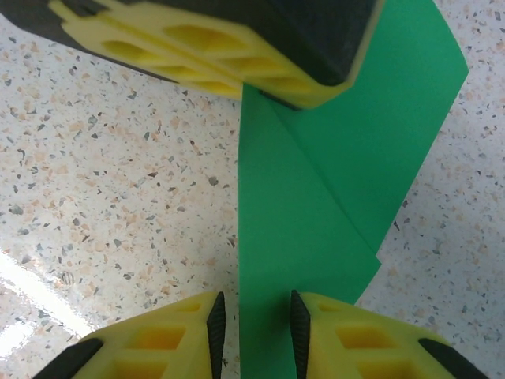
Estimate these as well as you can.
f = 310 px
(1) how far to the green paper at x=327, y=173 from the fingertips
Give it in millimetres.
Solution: 54 millimeters away.
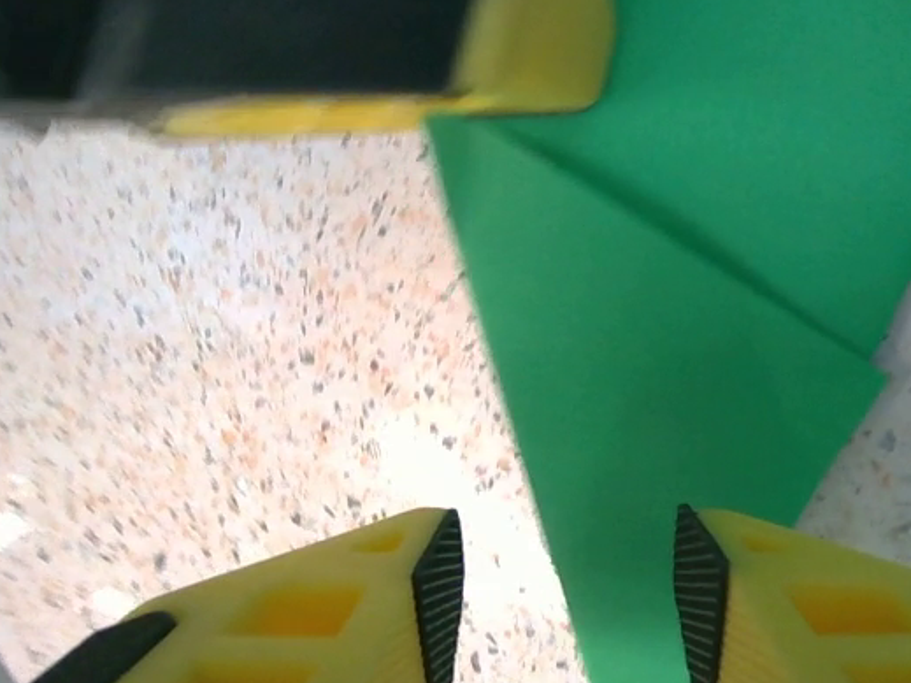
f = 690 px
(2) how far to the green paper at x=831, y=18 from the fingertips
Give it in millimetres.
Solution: 104 millimeters away.
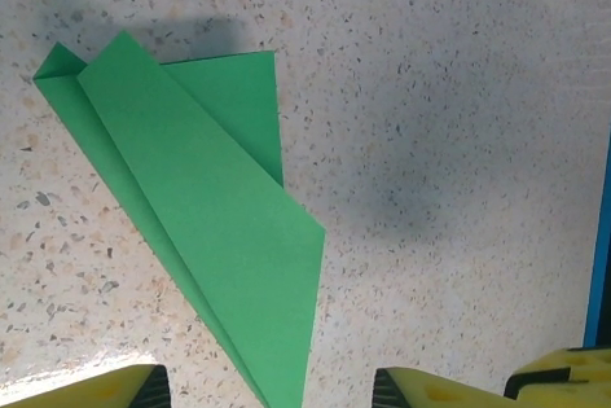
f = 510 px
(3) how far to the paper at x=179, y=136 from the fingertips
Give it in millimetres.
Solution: 94 millimeters away.
